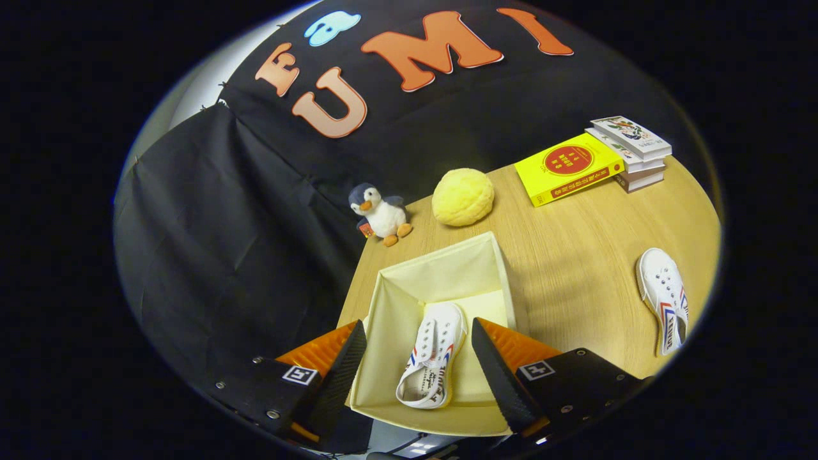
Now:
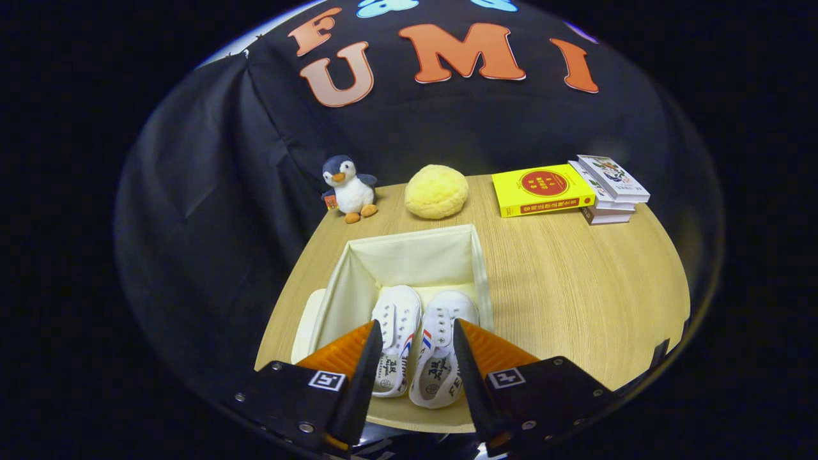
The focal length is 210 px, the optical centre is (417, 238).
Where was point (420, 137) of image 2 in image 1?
[432, 145]
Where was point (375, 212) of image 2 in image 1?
[411, 230]
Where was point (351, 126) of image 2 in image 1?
[364, 151]
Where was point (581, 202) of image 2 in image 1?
[612, 170]
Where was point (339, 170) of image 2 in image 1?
[364, 199]
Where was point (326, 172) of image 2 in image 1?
[353, 204]
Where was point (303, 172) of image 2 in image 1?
[336, 205]
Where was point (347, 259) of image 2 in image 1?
[381, 287]
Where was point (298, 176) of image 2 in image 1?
[332, 210]
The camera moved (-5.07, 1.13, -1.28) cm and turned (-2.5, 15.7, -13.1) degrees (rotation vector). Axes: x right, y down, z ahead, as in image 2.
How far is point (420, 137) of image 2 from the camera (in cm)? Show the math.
Same point in image 1: (432, 145)
Lens distortion: too large to triangulate
Depth by eye ≈ 67.1 cm
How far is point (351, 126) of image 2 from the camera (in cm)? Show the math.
Same point in image 1: (364, 151)
Lens distortion: too large to triangulate
Depth by eye ≈ 67.6 cm
